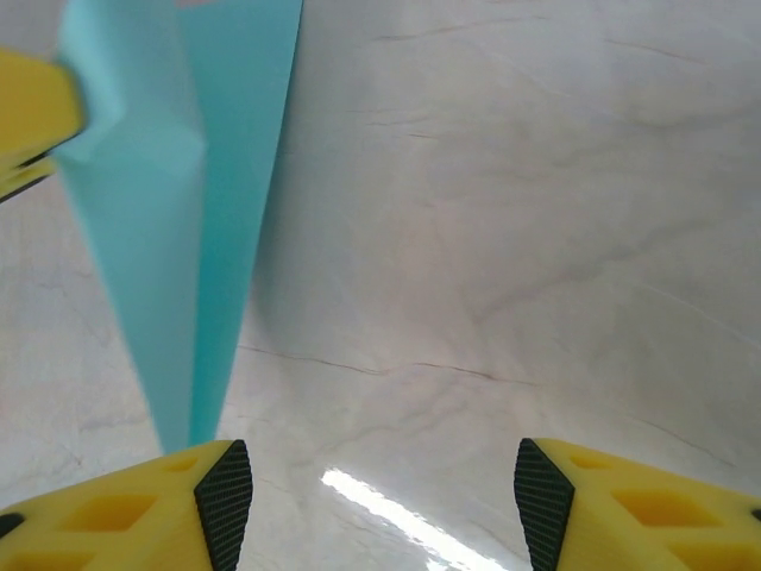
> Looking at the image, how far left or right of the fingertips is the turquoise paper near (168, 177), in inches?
left 2 in
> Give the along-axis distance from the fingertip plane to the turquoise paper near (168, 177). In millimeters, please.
57 mm
